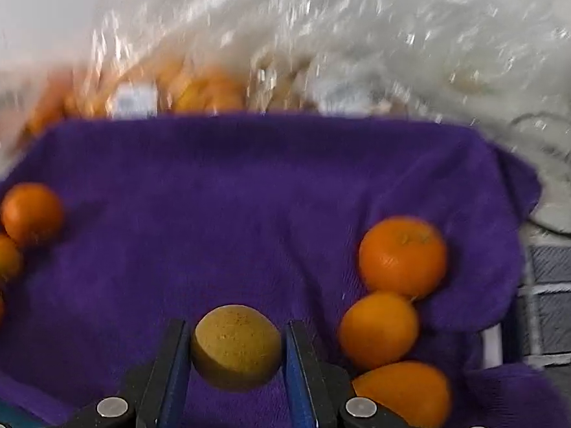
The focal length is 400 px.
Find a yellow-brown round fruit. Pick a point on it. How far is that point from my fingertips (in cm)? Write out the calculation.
Where the fingertips would meet: pixel (239, 340), depth: about 12.9 cm
Yellow-brown round fruit: pixel (237, 355), depth: about 10.4 cm
Ahead = object depth - fingertip depth = 10.4 - 12.9 = -2.5 cm
Right of the fingertips: about -0.1 cm
Down from the fingertips: about -0.3 cm
Straight-line distance = sqrt(ahead^2 + right^2 + down^2) = sqrt((-2.5)^2 + (-0.1)^2 + (-0.3)^2) = 2.5 cm
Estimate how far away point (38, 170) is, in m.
0.293
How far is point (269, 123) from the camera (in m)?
0.252
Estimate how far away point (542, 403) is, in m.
0.099
